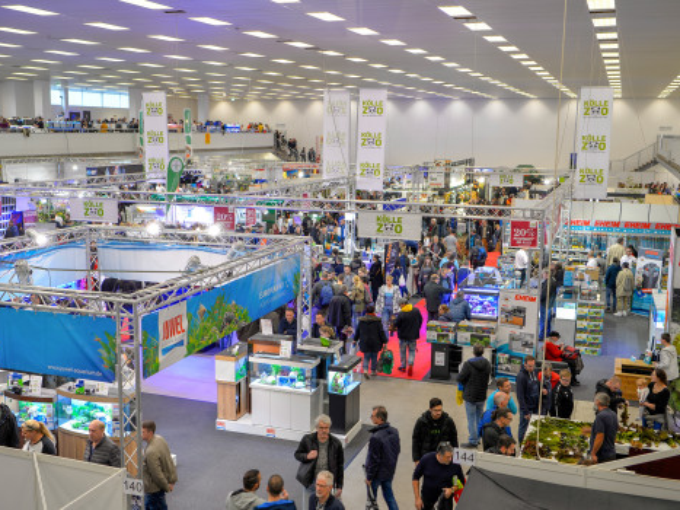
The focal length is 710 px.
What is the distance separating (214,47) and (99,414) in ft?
32.7

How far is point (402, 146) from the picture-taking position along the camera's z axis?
1517 inches

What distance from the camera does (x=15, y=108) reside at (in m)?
27.8

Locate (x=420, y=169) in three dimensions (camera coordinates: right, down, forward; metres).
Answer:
(2.62, -2.78, 23.39)

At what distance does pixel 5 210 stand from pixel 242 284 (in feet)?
39.5

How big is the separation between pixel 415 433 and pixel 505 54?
12.1 metres

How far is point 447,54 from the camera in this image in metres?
16.7

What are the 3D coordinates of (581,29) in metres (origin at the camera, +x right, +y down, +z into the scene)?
(4.08, -3.80, 12.14)

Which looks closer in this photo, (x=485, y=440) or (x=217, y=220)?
(x=485, y=440)

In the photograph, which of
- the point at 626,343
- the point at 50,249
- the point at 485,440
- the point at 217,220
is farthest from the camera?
the point at 217,220

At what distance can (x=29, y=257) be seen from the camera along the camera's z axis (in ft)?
35.7

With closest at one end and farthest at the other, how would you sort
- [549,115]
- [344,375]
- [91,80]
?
1. [344,375]
2. [91,80]
3. [549,115]

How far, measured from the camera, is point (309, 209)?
45.1 feet

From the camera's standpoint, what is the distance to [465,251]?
2061 centimetres

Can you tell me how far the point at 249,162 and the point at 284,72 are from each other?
685cm

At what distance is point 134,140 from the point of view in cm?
2754

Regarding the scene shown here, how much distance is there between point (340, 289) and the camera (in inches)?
528

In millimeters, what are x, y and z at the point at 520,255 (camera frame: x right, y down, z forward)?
(4186, 17, 16638)

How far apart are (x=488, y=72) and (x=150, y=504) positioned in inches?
703

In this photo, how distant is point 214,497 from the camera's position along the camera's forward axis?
758 cm

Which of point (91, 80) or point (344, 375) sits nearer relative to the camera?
point (344, 375)

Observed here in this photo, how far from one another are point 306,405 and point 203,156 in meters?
22.1
